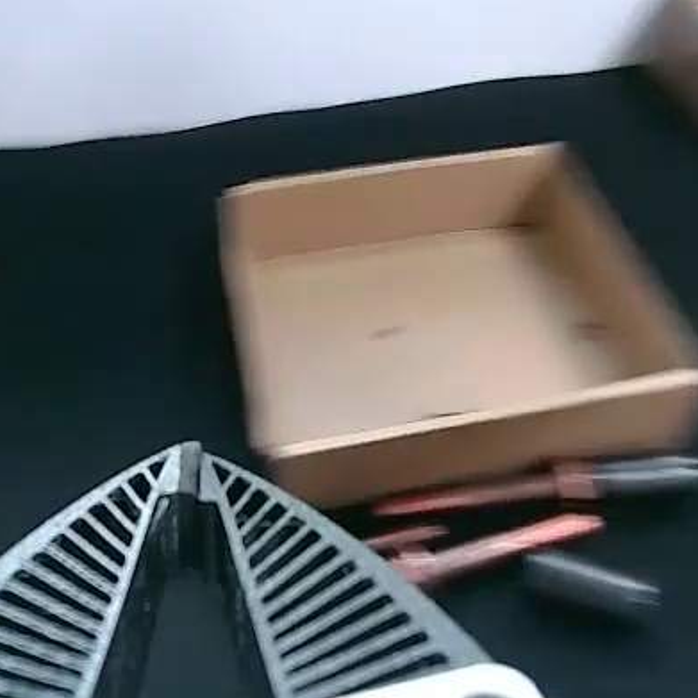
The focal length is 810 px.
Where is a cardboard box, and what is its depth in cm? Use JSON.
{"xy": [450, 318], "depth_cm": 35.5}
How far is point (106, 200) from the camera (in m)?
0.42
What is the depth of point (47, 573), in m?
0.10
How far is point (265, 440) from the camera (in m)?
0.31
